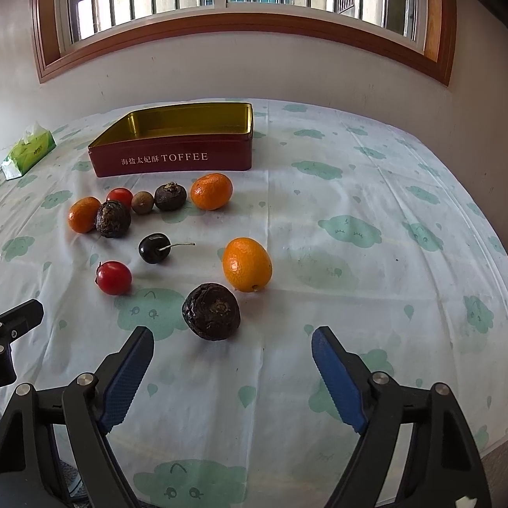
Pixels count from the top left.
How wide is the wrinkled dark-brown round fruit near (211, 313), for grasping purposes?
A) 6.2 cm B) 3.6 cm
Answer: B)
Of the dark wrinkled fruit near (113, 219) and the wrinkled dark-brown round fruit near (211, 313), which lies nearer to the camera?
A) the wrinkled dark-brown round fruit B) the dark wrinkled fruit
Answer: A)
